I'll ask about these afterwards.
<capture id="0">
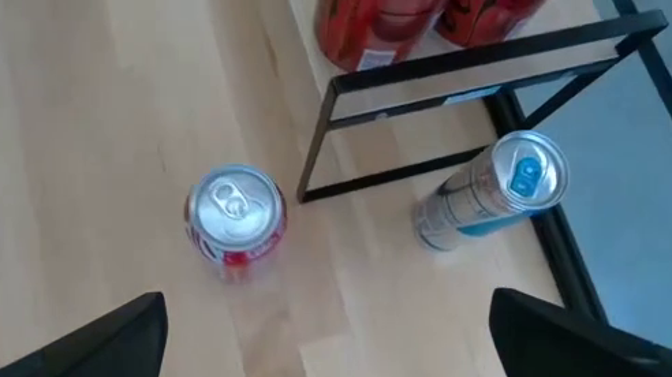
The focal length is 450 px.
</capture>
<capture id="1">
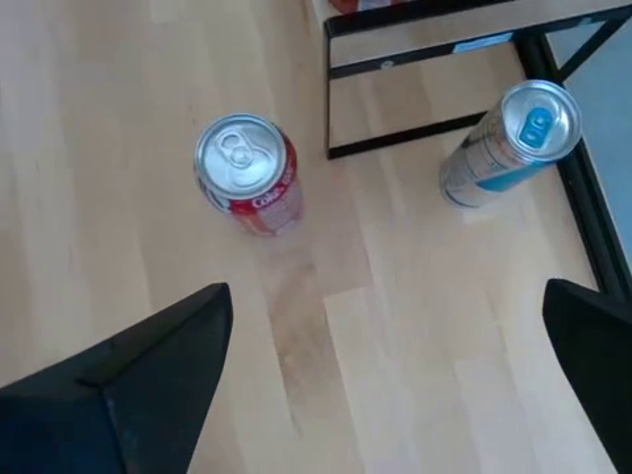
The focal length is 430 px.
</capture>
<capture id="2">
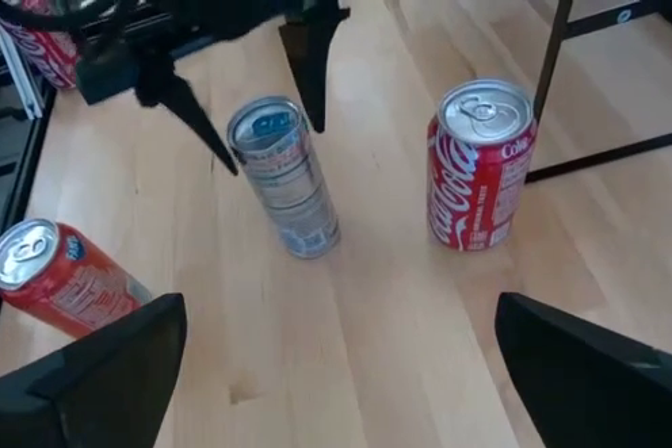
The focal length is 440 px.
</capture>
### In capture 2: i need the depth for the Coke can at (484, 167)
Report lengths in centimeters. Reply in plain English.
It's 26.1 centimeters away.

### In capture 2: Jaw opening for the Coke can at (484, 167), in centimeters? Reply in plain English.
6.0 centimeters, roughly.

